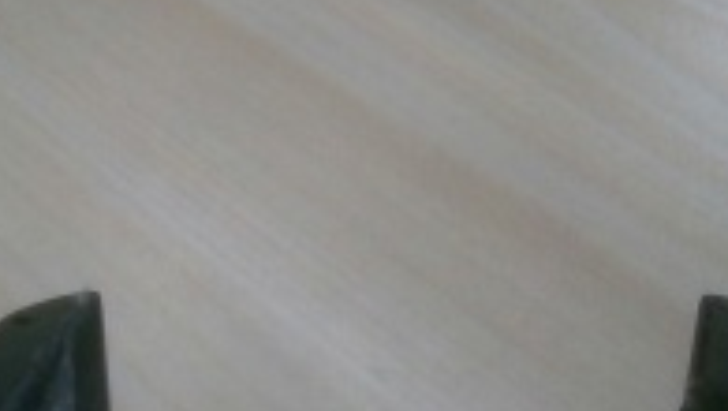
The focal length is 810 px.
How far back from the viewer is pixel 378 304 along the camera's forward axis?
15.3 cm

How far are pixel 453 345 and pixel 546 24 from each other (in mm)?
86

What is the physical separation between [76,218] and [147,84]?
0.038 metres

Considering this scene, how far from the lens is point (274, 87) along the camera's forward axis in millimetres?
185

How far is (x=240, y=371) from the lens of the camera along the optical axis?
0.145 metres

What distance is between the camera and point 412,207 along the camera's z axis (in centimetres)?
16.6

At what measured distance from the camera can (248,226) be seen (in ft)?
0.537

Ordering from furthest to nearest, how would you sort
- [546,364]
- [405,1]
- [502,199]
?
[405,1]
[502,199]
[546,364]

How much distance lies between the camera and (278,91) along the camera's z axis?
18.4cm

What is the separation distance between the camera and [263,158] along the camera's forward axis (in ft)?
0.569

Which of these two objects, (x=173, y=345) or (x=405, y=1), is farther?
(x=405, y=1)

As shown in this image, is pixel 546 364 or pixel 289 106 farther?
pixel 289 106

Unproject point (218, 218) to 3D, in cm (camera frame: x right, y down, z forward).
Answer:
(-3.0, 0.3, 16.5)

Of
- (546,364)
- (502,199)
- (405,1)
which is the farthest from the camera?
(405,1)

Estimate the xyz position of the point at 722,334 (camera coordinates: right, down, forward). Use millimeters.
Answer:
(39, 14, 91)

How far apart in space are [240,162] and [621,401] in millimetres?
89

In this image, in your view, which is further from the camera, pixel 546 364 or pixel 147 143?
pixel 147 143

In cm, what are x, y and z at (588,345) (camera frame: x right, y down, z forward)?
(4.1, 2.6, 14.9)

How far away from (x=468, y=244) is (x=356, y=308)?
0.026 m

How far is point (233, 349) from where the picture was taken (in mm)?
148

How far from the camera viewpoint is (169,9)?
20.0cm

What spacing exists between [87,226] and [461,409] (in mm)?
83

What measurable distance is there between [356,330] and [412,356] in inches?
0.45
